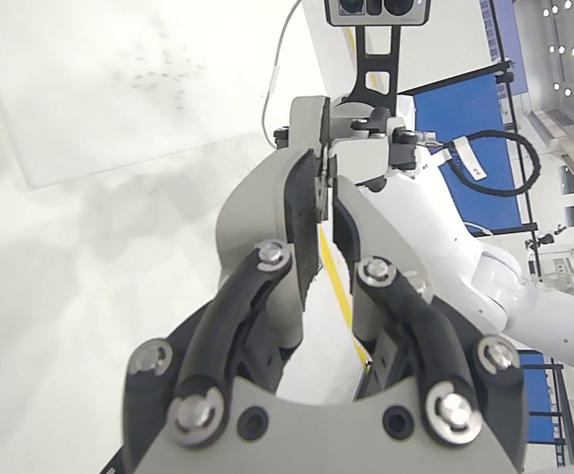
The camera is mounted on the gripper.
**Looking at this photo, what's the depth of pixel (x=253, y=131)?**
0.5 m

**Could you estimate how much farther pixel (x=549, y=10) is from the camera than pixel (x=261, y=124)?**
4.9 m

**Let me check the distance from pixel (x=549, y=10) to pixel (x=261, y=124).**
8.2 m

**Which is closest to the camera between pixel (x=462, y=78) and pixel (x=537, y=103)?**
pixel (x=462, y=78)

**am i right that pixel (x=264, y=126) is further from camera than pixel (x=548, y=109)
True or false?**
false

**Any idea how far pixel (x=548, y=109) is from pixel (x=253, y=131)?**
8.5 m

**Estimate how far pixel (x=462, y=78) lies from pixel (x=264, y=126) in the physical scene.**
2.9 m

